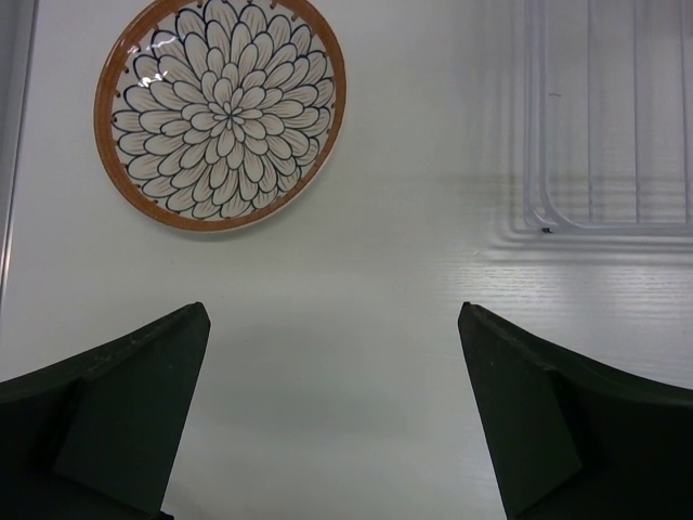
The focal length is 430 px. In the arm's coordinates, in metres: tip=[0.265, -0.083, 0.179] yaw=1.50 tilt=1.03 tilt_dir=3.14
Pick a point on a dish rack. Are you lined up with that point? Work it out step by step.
Dish rack: at (610, 70)
Spot straight below the gripper: (367, 321)
Error right in the picture ≈ 0.188 m
Error up in the picture ≈ 0.184 m
Picture right, in the arm's axes = (cos(yaw), sin(yaw)) = (cos(1.50), sin(1.50)) = (0.071, 0.997)
Picture up, in the arm's axes = (-sin(yaw), cos(yaw)) = (-0.997, 0.071)
Move = error right × picture right + error up × picture up = 0.188 × (0.071, 0.997) + 0.184 × (-0.997, 0.071) = (-0.170, 0.200) m
Goal = tip + move = (0.265, -0.083) + (-0.170, 0.200) = (0.095, 0.117) m
Distance to move = √((-0.170)² + 0.200²) = 0.262 m
Lined up (within 0.02 m)? 0.262 ≥ 0.02, so no
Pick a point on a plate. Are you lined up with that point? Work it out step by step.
Plate: at (222, 92)
Spot straight below the gripper: (367, 321)
Error right in the picture ≈ -0.116 m
Error up in the picture ≈ 0.187 m
Picture right, in the arm's axes = (cos(yaw), sin(yaw)) = (cos(1.50), sin(1.50)) = (0.071, 0.997)
Picture up, in the arm's axes = (-sin(yaw), cos(yaw)) = (-0.997, 0.071)
Move = error right × picture right + error up × picture up = -0.116 × (0.071, 0.997) + 0.187 × (-0.997, 0.071) = (-0.195, -0.102) m
Goal = tip + move = (0.265, -0.083) + (-0.195, -0.102) = (0.070, -0.185) m
Distance to move = √((-0.195)² + (-0.102)²) = 0.220 m
Lined up (within 0.02 m)? 0.220 ≥ 0.02, so no
